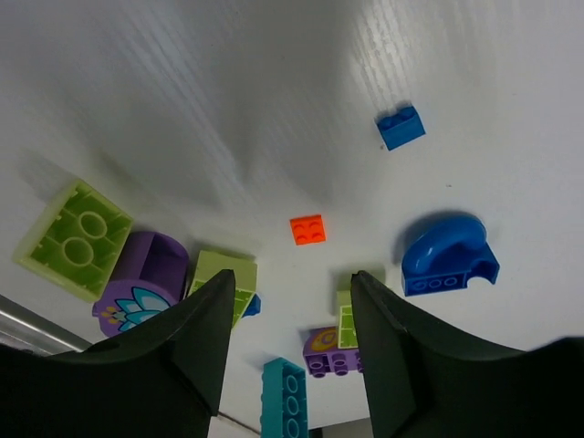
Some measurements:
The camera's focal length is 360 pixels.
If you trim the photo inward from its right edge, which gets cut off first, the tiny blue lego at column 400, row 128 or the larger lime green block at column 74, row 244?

the tiny blue lego

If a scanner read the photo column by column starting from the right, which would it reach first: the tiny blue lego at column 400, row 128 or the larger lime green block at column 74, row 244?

the tiny blue lego

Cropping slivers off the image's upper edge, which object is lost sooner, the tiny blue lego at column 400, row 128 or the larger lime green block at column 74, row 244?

the tiny blue lego

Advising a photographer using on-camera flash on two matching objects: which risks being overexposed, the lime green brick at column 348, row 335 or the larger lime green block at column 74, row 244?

the larger lime green block

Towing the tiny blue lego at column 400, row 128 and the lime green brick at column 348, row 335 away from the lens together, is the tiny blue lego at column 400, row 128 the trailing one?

yes

